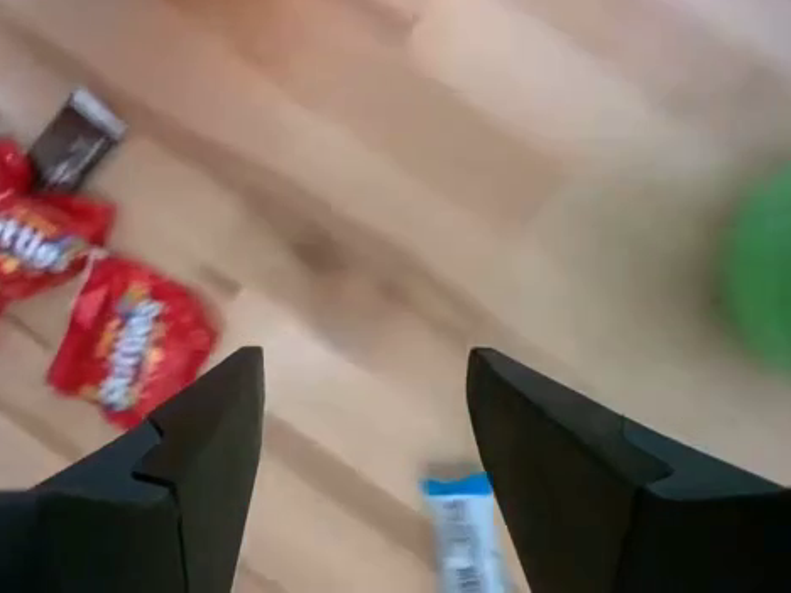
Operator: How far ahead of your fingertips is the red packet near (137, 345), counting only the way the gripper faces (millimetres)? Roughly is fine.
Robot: 144
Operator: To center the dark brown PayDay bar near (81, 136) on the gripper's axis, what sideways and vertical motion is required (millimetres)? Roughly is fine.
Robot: 129 to the left; 30 up
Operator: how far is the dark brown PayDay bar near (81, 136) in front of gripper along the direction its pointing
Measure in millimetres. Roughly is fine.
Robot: 174
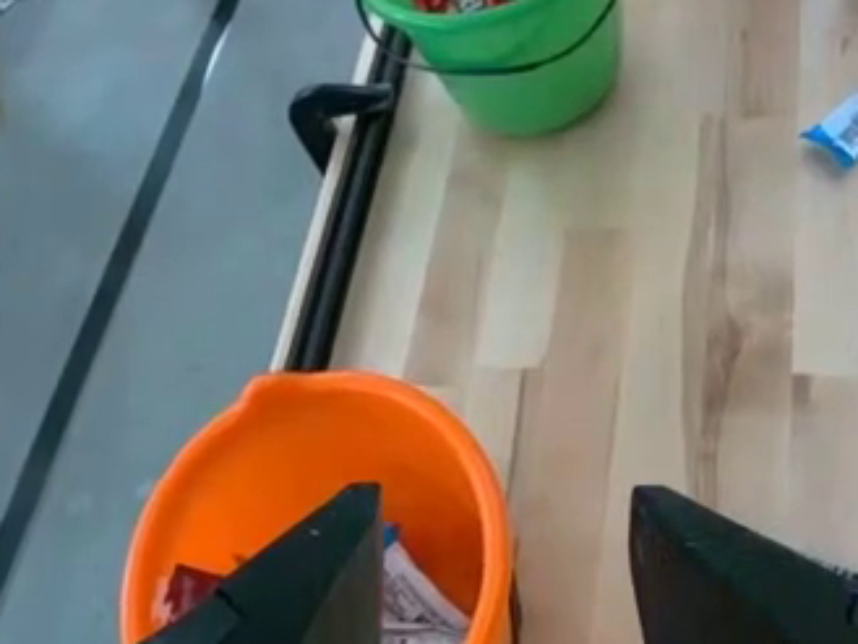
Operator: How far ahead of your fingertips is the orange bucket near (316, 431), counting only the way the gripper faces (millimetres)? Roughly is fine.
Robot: 264
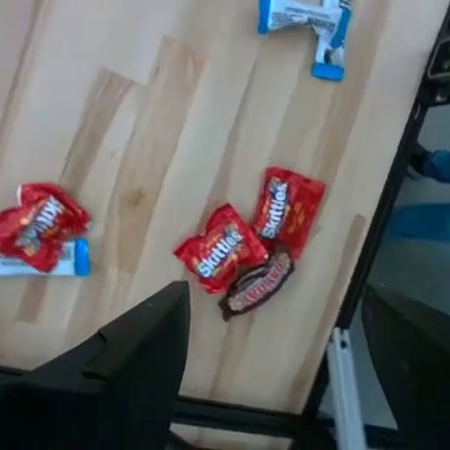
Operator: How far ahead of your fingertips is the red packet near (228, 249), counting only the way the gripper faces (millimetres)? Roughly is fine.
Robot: 254
